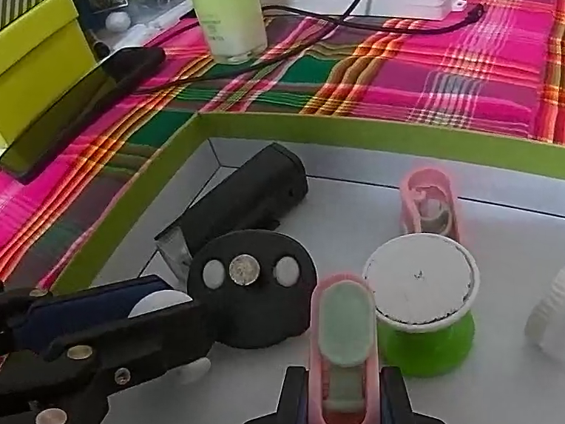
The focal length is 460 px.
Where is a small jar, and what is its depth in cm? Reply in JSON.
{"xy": [563, 314], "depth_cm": 12.1}
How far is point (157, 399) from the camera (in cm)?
15.1
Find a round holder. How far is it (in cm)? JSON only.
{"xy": [260, 300], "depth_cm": 15.1}
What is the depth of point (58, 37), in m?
0.347
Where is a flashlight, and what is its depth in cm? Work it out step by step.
Position in the image: (245, 204)
Edge pixels: (164, 263), (302, 163)
Size in the image = √((302 − 164)² + (263 − 163)²) = 170 px
True size ≈ 6.7 cm
Depth = focal length × true size / size in the image = 460 × 6.7 / 170 = 18.1 cm
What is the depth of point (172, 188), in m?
0.198
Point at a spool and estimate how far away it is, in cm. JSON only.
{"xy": [422, 304], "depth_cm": 12.1}
